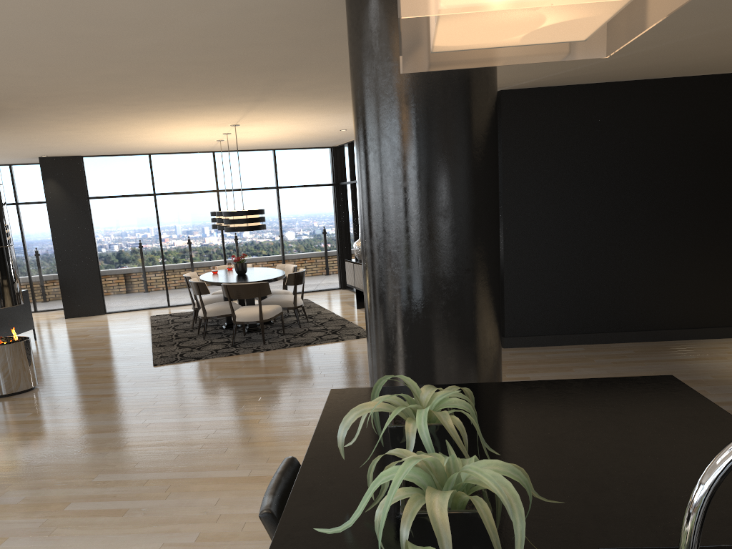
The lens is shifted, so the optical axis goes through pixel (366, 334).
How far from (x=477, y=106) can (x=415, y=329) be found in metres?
1.13

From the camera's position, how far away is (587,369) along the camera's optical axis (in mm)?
6050

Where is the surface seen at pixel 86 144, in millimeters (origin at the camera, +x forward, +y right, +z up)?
(9109, -4040, 2746)

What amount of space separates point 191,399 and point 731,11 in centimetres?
511

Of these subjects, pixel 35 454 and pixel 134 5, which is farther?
pixel 35 454

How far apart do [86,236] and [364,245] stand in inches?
362

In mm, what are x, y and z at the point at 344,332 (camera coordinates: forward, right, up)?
(8370, -280, 39)

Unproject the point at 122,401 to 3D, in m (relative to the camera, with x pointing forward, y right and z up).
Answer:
(5.95, -2.30, -0.63)

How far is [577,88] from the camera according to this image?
645 cm

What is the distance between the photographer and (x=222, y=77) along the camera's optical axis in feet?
16.5

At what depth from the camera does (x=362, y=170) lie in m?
3.08

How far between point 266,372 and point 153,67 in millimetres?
3193

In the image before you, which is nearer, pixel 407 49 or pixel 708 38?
pixel 407 49

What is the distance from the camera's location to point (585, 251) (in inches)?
267

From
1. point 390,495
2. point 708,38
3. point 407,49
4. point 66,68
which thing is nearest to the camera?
point 390,495

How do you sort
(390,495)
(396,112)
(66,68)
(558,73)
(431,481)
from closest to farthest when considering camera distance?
1. (390,495)
2. (431,481)
3. (396,112)
4. (66,68)
5. (558,73)

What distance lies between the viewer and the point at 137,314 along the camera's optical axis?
11.1 meters

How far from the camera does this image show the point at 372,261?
314cm

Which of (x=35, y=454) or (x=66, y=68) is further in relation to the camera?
(x=35, y=454)

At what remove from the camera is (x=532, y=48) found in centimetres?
166

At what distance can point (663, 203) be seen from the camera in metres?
6.63

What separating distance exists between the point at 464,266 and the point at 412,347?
0.48 m

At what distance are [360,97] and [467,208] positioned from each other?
74cm
